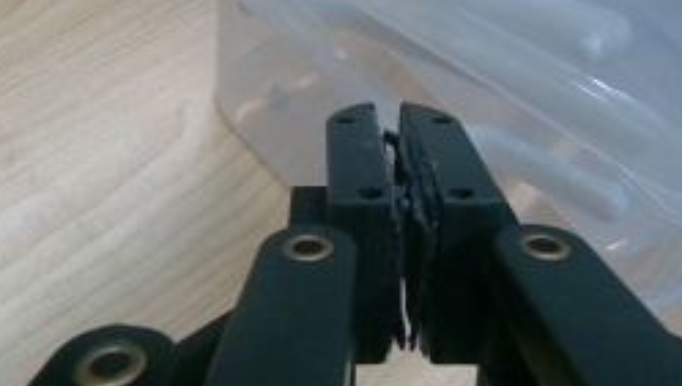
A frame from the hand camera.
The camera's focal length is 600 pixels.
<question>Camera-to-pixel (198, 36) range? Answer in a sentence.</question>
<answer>That's 28.3cm.</answer>
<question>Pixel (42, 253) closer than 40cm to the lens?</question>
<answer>yes</answer>
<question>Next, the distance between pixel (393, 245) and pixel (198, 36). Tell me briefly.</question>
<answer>Roughly 22.6cm in a straight line.</answer>
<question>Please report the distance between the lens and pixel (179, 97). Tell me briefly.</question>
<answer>Approximately 26.8cm.</answer>
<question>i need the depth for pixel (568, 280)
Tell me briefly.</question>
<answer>Maybe 6.9cm.</answer>
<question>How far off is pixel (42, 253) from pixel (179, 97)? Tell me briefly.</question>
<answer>Around 8.7cm, point to point.</answer>
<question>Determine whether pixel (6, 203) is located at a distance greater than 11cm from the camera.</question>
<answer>yes</answer>
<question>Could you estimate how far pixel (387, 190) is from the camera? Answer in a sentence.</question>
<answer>It's roughly 9.0cm from the lens.</answer>
